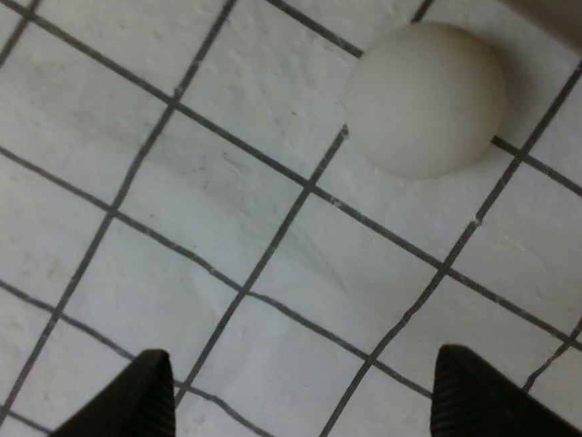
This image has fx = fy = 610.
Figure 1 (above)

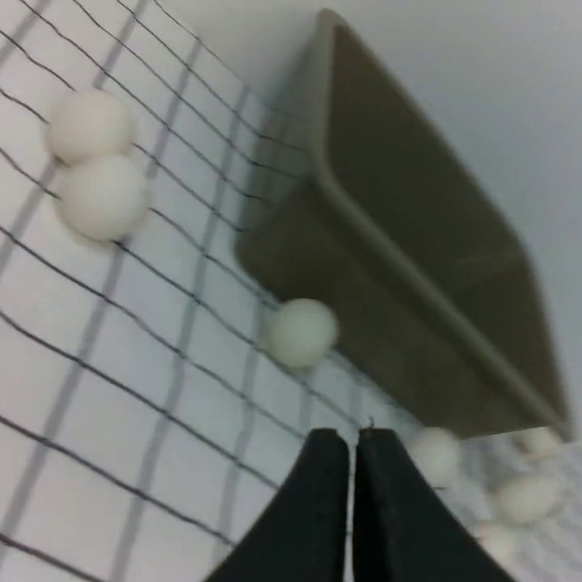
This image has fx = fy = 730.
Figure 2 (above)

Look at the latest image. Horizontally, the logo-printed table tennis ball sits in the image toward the left.
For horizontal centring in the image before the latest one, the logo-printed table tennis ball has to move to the left.
